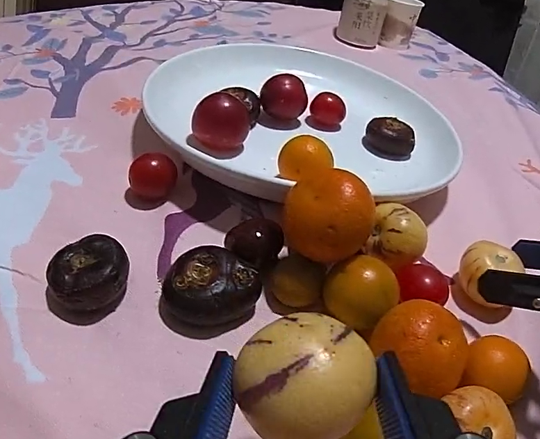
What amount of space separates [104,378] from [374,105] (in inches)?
13.65

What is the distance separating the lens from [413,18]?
59.2cm

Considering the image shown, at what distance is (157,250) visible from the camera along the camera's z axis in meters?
0.23

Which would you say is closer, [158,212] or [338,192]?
[338,192]

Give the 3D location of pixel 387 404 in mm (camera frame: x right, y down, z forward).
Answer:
(29, 46, 96)

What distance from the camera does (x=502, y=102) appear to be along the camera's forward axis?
1.652 feet

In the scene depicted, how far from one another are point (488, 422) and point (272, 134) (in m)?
0.26

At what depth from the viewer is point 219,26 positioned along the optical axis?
0.56 metres

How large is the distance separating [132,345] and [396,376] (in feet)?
0.43

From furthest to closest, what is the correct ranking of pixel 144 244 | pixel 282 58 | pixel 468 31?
pixel 468 31
pixel 282 58
pixel 144 244

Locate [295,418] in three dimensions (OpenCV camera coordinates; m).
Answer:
(0.006, 0.049, 0.097)

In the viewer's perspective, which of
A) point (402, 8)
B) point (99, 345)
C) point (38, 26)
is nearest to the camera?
point (99, 345)

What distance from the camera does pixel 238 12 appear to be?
2.066 feet

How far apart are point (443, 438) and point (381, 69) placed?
1.762 feet

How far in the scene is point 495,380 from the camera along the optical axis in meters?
0.17

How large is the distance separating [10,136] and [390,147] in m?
0.31

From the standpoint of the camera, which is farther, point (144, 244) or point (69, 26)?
point (69, 26)

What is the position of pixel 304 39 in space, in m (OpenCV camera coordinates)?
(0.045, -0.259, 0.574)

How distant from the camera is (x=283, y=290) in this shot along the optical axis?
209mm

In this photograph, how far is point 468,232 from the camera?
0.29m

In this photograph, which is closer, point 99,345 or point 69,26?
point 99,345

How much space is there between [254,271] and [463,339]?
104 mm

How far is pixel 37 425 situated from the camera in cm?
14.4
